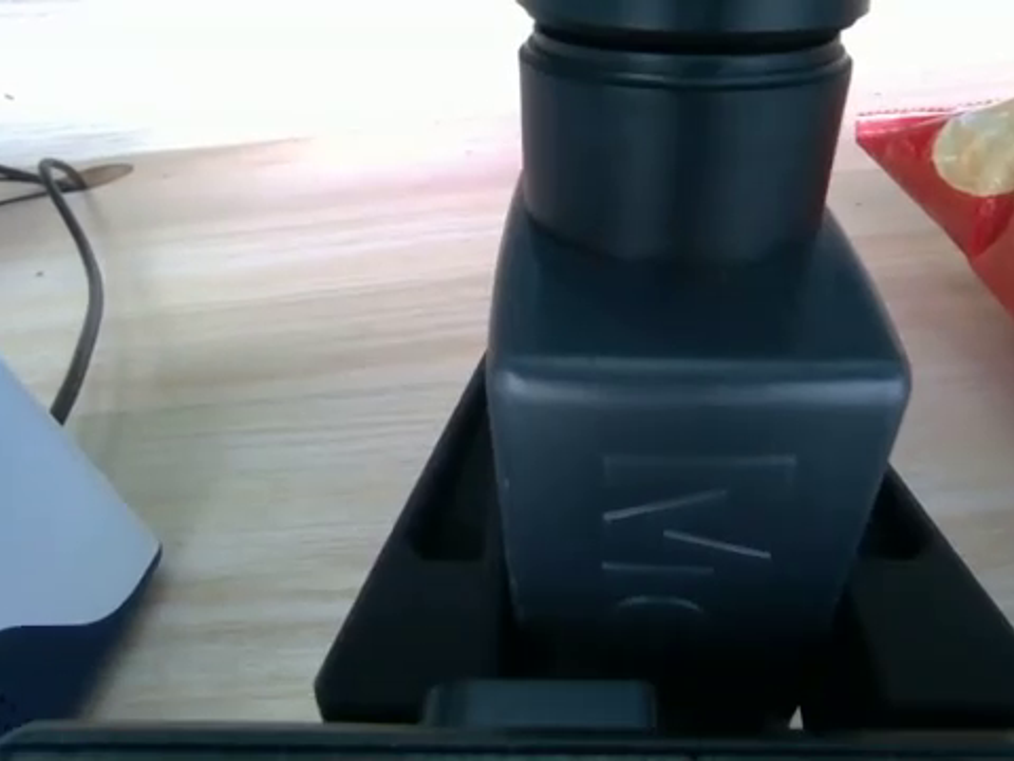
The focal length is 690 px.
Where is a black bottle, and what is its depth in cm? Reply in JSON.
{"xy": [702, 373], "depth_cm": 5.8}
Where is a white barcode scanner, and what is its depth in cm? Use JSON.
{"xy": [39, 550], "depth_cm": 13.8}
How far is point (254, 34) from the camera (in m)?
0.411
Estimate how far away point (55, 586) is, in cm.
14.2
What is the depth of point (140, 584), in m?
0.169
